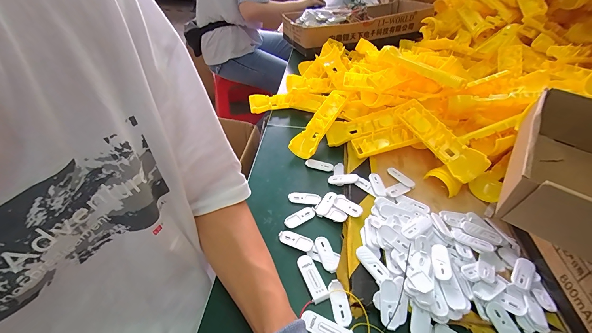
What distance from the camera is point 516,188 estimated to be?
25.8cm

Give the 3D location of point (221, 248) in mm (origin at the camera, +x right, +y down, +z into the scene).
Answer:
(-86, 93, 310)

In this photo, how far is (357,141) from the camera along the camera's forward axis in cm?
48.7

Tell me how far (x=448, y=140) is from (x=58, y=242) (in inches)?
19.35

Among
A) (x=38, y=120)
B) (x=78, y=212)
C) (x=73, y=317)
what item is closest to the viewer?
(x=38, y=120)

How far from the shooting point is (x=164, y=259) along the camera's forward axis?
30.5 cm

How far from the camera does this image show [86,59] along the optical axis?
0.188m

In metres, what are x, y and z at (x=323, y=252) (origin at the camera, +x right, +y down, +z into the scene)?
(0.036, 0.114, 0.360)

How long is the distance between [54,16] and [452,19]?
3.293 ft

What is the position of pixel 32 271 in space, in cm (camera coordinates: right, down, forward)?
(-21.2, 8.5, 21.8)

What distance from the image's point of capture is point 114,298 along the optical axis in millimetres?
294

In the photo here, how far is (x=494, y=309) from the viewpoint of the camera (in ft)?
0.959

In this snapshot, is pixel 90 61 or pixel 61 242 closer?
pixel 90 61

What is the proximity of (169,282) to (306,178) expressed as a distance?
24.8cm

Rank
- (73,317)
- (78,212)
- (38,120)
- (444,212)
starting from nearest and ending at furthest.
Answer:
(38,120)
(78,212)
(73,317)
(444,212)

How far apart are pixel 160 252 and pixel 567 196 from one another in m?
0.386

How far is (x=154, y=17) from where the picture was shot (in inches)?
9.19

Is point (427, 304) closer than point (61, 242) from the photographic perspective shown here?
No

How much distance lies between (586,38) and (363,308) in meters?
0.703

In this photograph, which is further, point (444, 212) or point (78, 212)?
point (444, 212)

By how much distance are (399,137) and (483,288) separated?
10.11 inches

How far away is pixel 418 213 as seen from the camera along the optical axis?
1.262 feet

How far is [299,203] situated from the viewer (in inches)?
16.61
